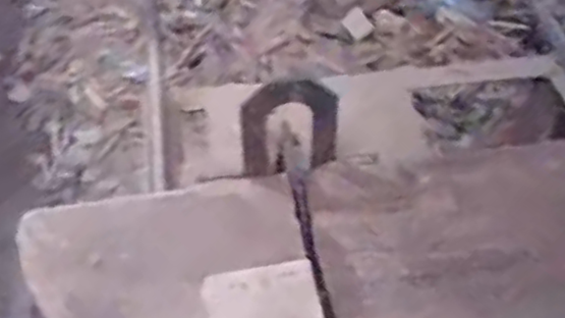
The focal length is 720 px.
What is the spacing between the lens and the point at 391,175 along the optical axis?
1.097 meters

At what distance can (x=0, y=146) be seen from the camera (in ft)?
7.107

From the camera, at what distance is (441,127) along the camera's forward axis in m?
2.124

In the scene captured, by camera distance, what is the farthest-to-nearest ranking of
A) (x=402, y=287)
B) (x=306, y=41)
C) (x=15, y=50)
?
(x=15, y=50) > (x=306, y=41) > (x=402, y=287)

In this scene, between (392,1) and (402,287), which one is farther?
(392,1)

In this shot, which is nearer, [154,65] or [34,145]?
[154,65]

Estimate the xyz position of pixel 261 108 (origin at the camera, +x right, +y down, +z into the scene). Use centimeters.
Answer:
(-3.1, -7.3, 103.5)

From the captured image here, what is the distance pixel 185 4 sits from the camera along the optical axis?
8.082ft

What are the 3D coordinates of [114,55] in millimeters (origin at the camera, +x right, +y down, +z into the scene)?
(-580, -357, 2483)

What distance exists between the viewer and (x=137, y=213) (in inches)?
41.72

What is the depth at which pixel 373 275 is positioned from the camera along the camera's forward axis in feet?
3.370

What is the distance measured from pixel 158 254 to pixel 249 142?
210 mm

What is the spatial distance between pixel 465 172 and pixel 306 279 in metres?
0.346

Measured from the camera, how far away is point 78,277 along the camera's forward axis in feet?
3.343

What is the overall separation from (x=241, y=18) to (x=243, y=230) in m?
1.317

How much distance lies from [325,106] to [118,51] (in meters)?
1.589

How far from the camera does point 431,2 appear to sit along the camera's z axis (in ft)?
7.710

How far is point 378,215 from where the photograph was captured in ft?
3.556

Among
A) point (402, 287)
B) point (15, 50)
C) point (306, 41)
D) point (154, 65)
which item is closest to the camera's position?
point (402, 287)

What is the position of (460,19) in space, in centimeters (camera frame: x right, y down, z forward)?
(56.8, -44.3, 227.1)

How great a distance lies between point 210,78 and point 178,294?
1.412 metres

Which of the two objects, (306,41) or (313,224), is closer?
(313,224)

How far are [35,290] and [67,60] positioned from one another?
165.1 centimetres
